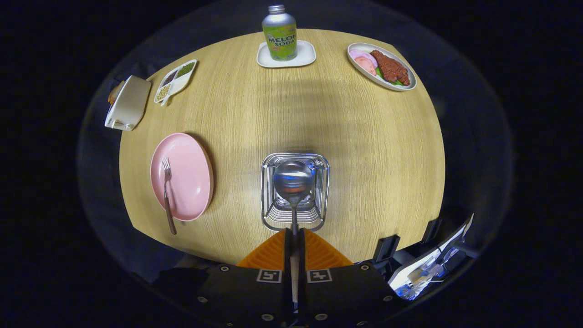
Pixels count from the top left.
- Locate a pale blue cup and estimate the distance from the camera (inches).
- This image doesn't seem to have a pale blue cup in it.
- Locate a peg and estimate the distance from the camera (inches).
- I don't see any peg in this image.
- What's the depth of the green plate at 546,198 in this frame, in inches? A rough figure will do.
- I'd need a view that shows the green plate, and this one doesn't.
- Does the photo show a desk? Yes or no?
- yes
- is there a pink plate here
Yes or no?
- yes
